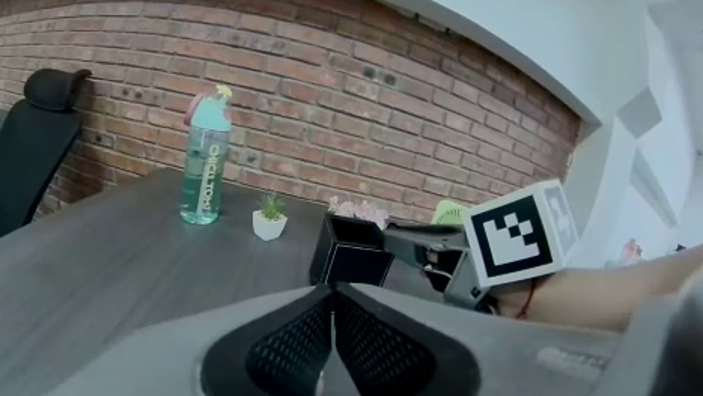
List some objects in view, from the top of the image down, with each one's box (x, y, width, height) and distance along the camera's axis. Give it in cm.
1. green water bottle: [181, 86, 51, 138], 38.2 cm
2. small potted plant: [253, 193, 35, 48], 44.2 cm
3. pink flower: [328, 196, 60, 33], 52.0 cm
4. green plastic object: [432, 200, 35, 26], 51.7 cm
5. black box: [310, 212, 83, 74], 28.2 cm

